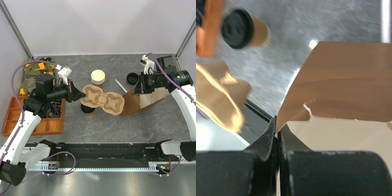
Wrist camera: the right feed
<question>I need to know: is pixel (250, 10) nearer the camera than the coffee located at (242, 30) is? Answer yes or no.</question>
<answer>no</answer>
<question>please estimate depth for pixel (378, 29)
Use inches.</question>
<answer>12.9</answer>
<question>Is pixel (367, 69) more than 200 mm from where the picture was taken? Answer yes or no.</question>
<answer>yes</answer>
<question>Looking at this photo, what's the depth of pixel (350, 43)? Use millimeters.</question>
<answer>345</answer>
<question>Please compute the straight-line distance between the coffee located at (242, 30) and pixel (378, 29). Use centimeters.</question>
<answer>27.6</answer>
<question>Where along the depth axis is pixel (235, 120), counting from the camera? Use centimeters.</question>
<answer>21.0</answer>
